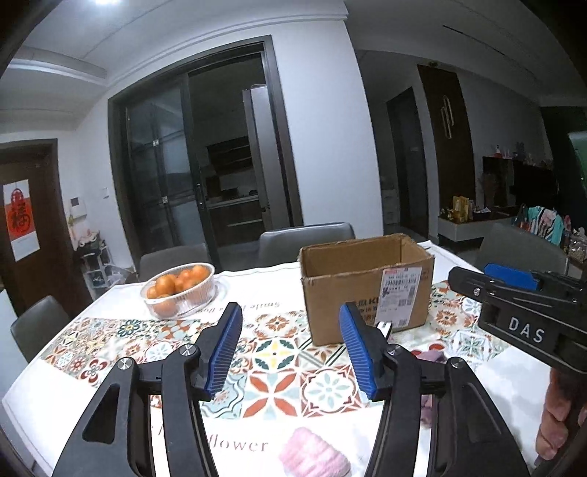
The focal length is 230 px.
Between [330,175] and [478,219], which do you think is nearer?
[330,175]

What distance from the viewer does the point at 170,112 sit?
1.40 metres

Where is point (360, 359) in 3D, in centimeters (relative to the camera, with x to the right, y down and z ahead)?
(2.9, 4.5, 8.2)

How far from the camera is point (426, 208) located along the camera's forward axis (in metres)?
2.60

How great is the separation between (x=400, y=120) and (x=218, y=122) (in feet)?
9.37

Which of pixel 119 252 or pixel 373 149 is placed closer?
pixel 373 149

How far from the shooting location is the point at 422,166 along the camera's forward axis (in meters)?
2.46

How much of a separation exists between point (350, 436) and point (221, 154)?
3.86 metres

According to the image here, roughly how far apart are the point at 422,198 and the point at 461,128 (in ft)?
3.77

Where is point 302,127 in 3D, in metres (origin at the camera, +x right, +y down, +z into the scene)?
(0.081, -0.824, 1.368)

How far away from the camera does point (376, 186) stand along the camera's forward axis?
4.876ft

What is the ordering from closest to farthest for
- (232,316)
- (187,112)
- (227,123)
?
(232,316)
(187,112)
(227,123)

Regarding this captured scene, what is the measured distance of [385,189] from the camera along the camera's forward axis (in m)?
3.52

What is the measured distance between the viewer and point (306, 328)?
1.492 ft

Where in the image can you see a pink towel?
[312, 457]

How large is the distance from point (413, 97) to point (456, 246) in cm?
193.9

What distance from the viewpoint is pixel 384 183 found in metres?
3.47

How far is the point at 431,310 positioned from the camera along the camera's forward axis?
411 mm
